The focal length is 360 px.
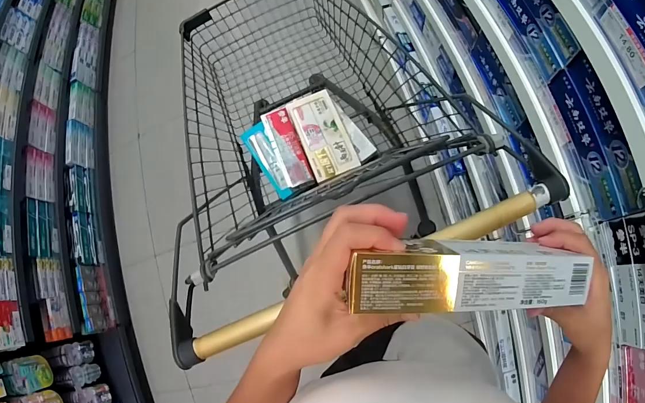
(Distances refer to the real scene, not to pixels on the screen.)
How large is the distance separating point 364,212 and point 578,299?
0.628 feet

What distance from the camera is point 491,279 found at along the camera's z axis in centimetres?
21.8

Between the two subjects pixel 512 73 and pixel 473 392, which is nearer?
pixel 473 392

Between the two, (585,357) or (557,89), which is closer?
(585,357)

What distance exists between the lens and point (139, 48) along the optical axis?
176.2 centimetres

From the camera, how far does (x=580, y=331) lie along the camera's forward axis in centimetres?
23.3

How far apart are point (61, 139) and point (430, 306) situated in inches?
67.09

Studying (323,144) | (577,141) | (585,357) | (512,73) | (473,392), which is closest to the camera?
(473,392)

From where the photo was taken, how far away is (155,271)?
1.445 m

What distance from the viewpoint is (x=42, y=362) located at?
923mm

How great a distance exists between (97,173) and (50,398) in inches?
41.47

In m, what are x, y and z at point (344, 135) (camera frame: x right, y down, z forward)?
(0.055, -0.167, 0.886)

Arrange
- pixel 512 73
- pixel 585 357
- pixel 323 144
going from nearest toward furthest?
pixel 585 357 → pixel 512 73 → pixel 323 144

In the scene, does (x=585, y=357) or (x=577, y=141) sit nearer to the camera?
(x=585, y=357)

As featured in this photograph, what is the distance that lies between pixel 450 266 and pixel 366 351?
0.686 ft

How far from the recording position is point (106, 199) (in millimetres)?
1515

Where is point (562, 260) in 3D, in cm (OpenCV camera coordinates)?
(18.1, 3.7, 22.2)

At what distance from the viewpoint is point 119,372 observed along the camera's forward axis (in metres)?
1.236

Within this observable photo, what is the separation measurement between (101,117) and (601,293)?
6.673 ft

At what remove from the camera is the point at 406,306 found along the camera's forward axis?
8.52 inches

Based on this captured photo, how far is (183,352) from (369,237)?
11.38 inches

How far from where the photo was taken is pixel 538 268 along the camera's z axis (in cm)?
22.0

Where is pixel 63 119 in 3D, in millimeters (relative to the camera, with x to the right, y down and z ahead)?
(-1208, -447, 1331)
